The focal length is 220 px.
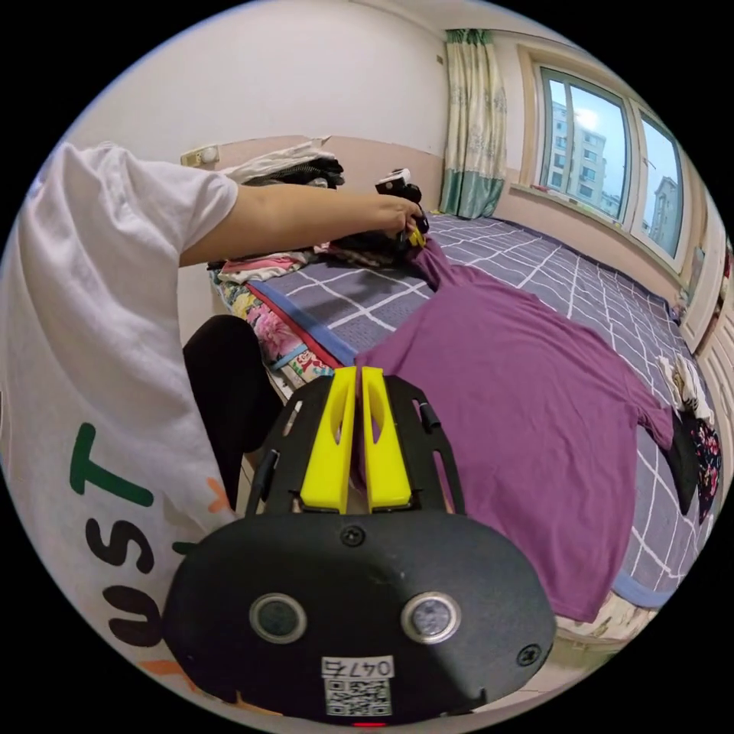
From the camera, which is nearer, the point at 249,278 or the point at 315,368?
the point at 315,368

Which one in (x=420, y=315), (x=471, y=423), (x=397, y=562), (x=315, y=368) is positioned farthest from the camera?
(x=420, y=315)

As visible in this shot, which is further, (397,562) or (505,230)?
(505,230)

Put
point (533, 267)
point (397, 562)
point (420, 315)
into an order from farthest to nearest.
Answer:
1. point (533, 267)
2. point (420, 315)
3. point (397, 562)

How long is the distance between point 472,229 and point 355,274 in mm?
1106

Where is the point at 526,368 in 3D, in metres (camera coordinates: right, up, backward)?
(0.296, 0.008, -0.330)

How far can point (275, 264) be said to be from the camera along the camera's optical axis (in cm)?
58.4

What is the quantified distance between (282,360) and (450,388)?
29.9 cm

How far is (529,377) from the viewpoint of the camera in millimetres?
316

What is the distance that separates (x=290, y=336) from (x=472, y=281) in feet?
1.666

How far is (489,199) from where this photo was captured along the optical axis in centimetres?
131.5

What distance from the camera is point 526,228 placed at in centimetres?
126.7

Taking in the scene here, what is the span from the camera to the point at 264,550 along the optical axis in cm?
4.0

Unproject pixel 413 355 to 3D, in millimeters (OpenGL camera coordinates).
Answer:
(81, 28, -348)

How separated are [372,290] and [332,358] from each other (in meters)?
0.239

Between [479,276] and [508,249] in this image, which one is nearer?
[479,276]

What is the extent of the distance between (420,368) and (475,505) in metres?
0.208

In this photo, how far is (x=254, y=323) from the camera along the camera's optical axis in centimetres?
46.9

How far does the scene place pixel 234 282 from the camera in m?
0.616

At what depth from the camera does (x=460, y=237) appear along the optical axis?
92.3 cm

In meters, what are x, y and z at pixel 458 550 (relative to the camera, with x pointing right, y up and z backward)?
(0.024, -0.045, -0.040)

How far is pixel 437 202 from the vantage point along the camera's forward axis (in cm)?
154.0

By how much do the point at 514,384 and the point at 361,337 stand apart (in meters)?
0.281
